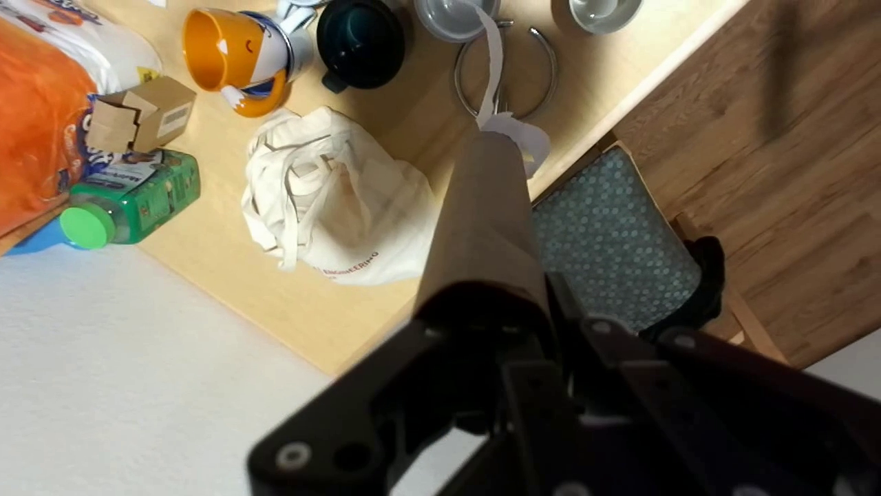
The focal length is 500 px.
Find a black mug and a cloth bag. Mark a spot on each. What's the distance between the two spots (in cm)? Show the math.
Black mug: pixel (359, 44), depth ≈ 60.1 cm
Cloth bag: pixel (344, 213), depth ≈ 65.3 cm
Offset in the image plane ≈ 20.0 cm
Depth offset = 65.3 - 60.1 = 5.2 cm
Straight-line distance = √(offset in the image plane² + depth offset²) = √(20.0² + 5.2²) = 20.7 cm
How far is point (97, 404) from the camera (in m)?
0.707
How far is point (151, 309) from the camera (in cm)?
82.9
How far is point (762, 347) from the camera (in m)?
1.101
